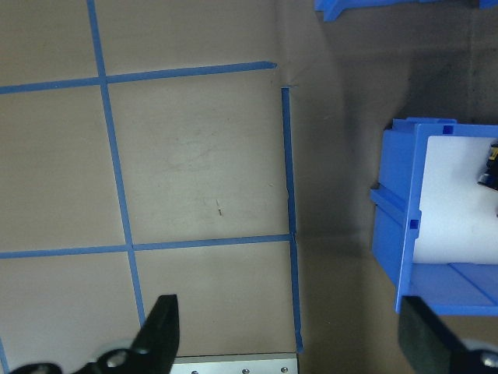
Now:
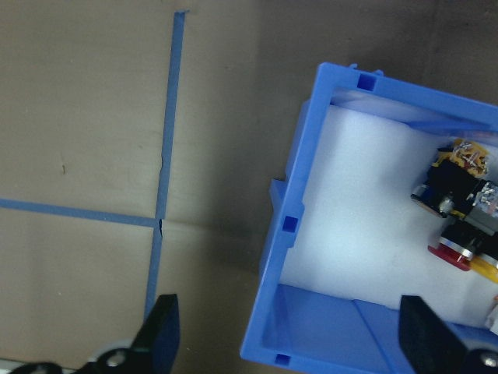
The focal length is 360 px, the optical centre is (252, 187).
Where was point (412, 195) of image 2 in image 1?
[478, 182]
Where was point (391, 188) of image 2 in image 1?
[461, 178]
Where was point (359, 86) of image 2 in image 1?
[444, 132]
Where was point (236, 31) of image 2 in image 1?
[327, 92]
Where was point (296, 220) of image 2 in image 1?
[417, 220]
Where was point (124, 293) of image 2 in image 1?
[275, 291]
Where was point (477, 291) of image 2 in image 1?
out of view
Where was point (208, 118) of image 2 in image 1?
[317, 156]
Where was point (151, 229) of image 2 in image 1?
[288, 242]
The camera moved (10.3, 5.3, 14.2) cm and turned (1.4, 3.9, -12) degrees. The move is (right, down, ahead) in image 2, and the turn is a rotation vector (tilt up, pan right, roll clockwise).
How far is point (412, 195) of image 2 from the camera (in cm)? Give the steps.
Match in image 1: (478, 182)
Lens distortion: small
Without the rotation = (478, 182) rotated by (-1.4, -3.9, 12) degrees = (441, 234)
Parallax in y = 234 - 195 = 39 px
Pixels from centre = 234 - 187 = 47 px
Depth = (focal length * move down - pixels from centre * move ahead) / parallax = (360 * 5.3 - 47 * 14.2) / 39 = (1908 - 667.4) / 39 = 1240.6 / 39 = 31.8 cm
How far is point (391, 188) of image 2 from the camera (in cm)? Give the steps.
Match in image 1: (461, 178)
Lens distortion: small
Without the rotation = (461, 178) rotated by (-1.4, -3.9, 12) degrees = (426, 227)
Parallax in y = 227 - 188 = 39 px
Pixels from centre = 227 - 187 = 40 px
Depth = (focal length * move down - pixels from centre * move ahead) / parallax = (360 * 5.3 - 40 * 14.2) / 39 = (1908 - 568) / 39 = 1340 / 39 = 34.4 cm
